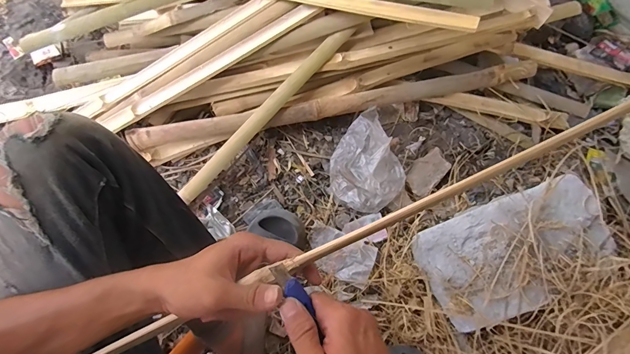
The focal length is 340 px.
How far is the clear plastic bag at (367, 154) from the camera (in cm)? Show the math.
Edges: (370, 109), (369, 213)
Real size ~ 23.0 cm
Apparent size = sqrt((370 - 369)**2 + (213 - 109)**2) = 104 px
Distance from the camera = focal length * real size / apparent size = 340 * 23.0 / 104 = 75.2 cm
